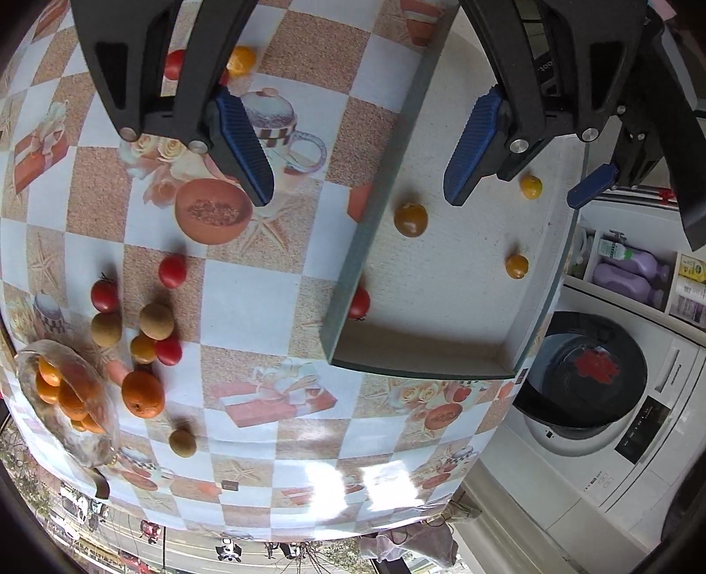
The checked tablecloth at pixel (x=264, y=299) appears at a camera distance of 17 cm.
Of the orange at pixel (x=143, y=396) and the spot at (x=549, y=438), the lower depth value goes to the orange at pixel (x=143, y=396).
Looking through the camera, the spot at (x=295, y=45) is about 13 cm away.
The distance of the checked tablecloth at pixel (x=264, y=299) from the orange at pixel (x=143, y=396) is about 12 cm.
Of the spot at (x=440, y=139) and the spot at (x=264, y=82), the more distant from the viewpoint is the spot at (x=440, y=139).
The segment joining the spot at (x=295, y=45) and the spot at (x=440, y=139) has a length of 13 cm.
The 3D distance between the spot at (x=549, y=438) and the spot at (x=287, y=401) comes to 99 cm.
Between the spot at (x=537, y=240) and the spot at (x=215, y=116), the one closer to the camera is the spot at (x=215, y=116).
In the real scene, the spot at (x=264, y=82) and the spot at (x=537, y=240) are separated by 28 cm, point to point.
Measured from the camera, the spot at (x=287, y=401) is 20 cm away.
